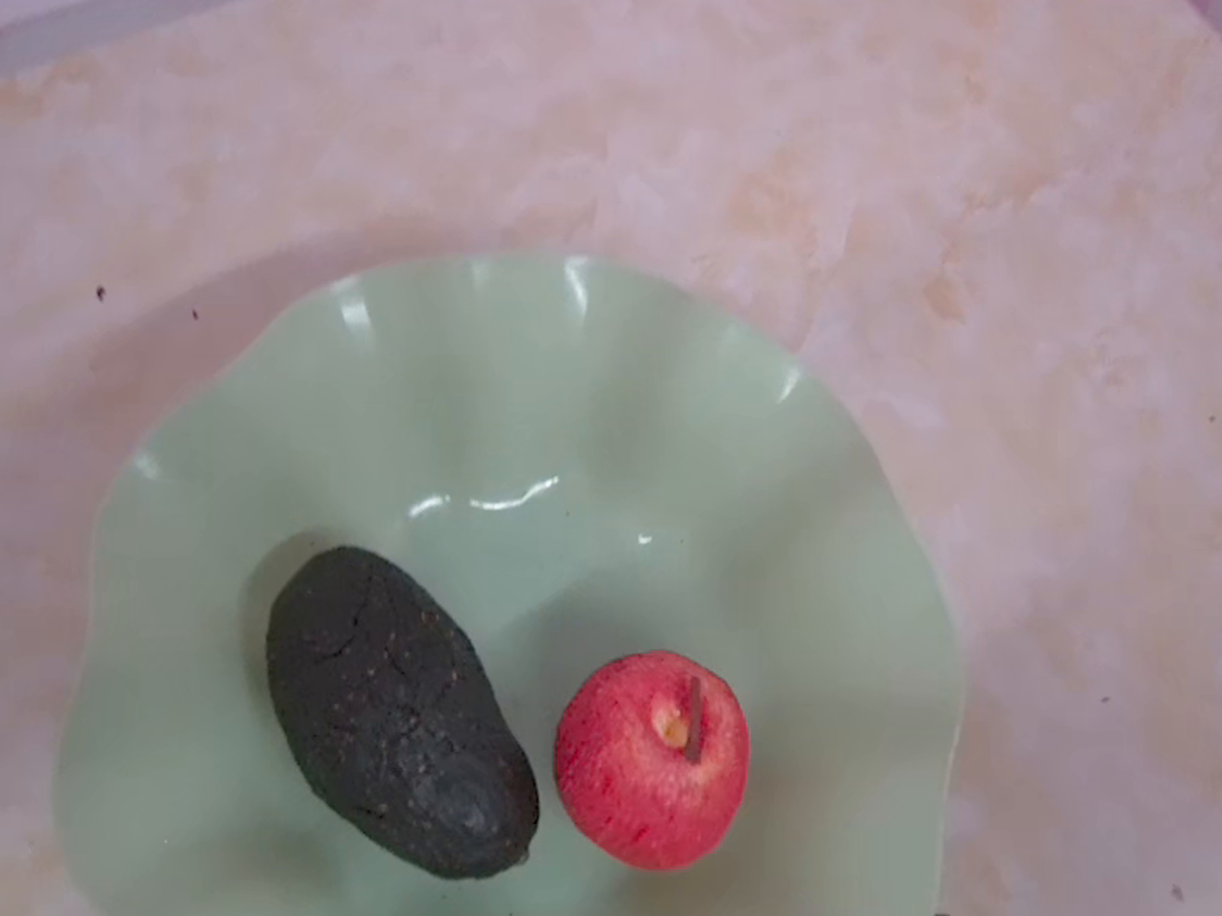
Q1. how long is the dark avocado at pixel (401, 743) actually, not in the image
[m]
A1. 0.087

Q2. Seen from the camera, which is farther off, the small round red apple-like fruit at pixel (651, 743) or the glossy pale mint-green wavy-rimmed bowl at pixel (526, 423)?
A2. glossy pale mint-green wavy-rimmed bowl

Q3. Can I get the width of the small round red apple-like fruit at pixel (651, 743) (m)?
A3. 0.050

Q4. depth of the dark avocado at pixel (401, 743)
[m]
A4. 0.262

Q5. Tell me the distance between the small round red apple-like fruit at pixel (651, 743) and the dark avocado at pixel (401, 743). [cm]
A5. 6.2

